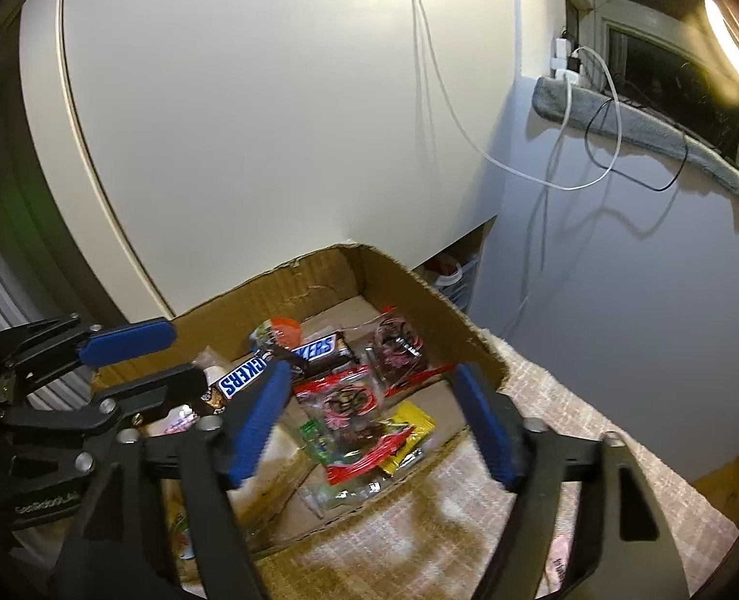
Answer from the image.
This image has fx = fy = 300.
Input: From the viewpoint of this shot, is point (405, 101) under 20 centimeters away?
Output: No
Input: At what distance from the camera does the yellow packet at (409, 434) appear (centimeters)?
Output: 17.0 centimeters
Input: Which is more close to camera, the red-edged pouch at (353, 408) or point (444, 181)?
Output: The red-edged pouch at (353, 408)
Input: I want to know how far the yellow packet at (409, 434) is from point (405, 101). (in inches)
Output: 13.5 inches
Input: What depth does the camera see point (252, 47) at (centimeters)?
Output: 16.4 centimeters
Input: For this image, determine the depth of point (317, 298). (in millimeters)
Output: 257 millimeters
